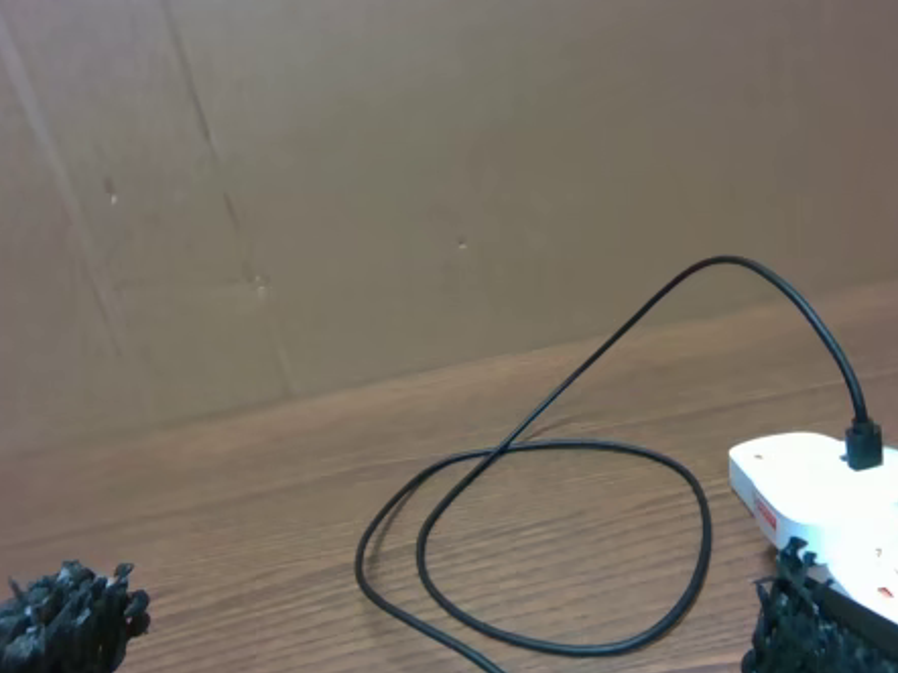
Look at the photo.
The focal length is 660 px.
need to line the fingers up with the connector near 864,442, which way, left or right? Right.
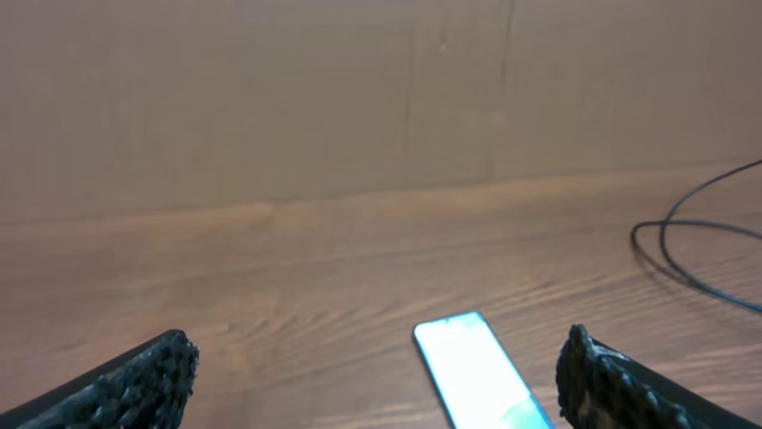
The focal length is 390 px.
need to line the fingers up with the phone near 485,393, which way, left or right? Right.
